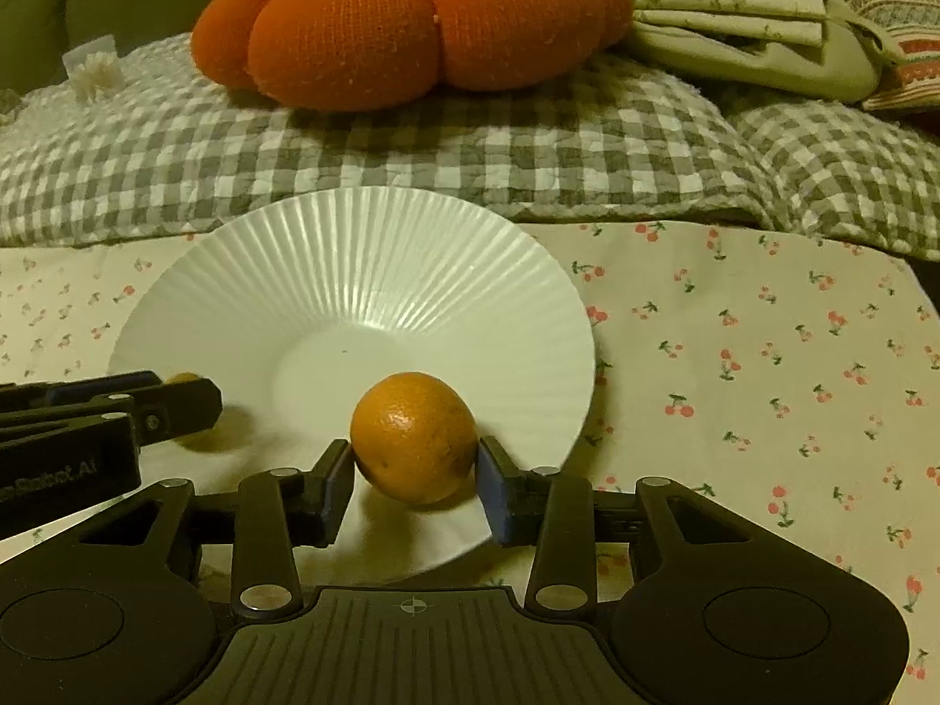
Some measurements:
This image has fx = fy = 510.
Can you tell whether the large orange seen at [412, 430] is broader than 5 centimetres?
No
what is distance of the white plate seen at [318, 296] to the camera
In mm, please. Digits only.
263
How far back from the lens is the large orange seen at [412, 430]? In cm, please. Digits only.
13.1
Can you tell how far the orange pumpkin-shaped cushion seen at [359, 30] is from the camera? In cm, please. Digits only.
26.2
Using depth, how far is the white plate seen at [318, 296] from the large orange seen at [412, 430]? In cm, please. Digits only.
14.8
